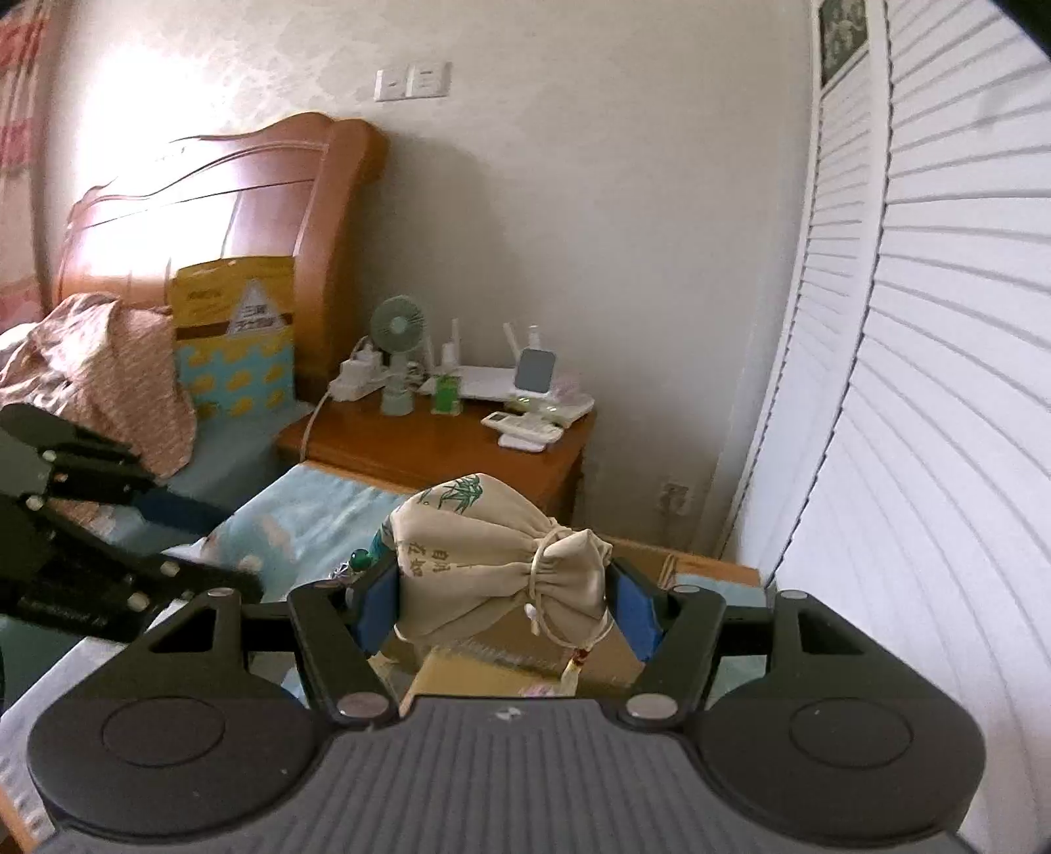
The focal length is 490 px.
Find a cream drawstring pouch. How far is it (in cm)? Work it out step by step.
Location: (479, 552)
Endpoints: (382, 538), (606, 605)
Apparent size = sqrt((606 - 382)^2 + (605 - 538)^2) = 234 px
True size: about 6.6 cm
Distance = focal length * true size / apparent size = 490 * 6.6 / 234 = 13.8 cm
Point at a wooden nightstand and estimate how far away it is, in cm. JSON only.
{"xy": [421, 449], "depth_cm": 76.9}
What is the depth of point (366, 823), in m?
0.036
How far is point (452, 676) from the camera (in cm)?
27.3
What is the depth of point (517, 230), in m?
0.905
